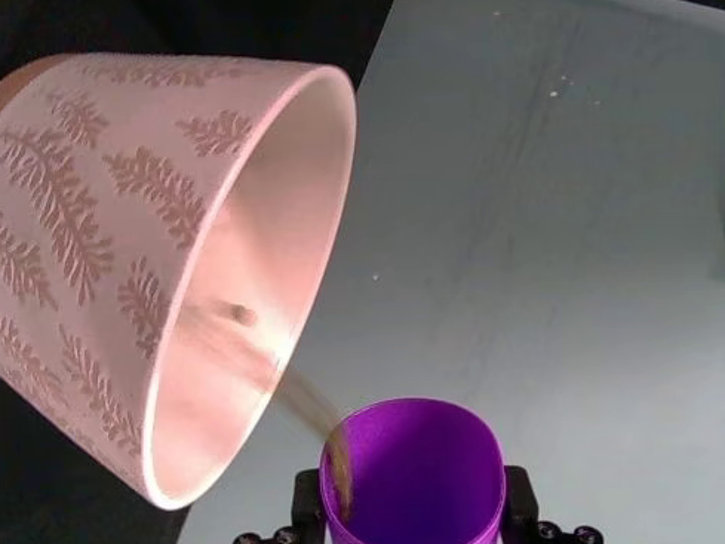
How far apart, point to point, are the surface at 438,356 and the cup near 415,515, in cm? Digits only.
57.9

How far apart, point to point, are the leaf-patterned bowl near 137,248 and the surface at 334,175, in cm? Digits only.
11.2

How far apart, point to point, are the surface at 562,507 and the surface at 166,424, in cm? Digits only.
65.4

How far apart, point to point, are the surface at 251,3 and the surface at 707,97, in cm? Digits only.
71.7

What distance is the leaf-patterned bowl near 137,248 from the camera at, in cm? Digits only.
11.6

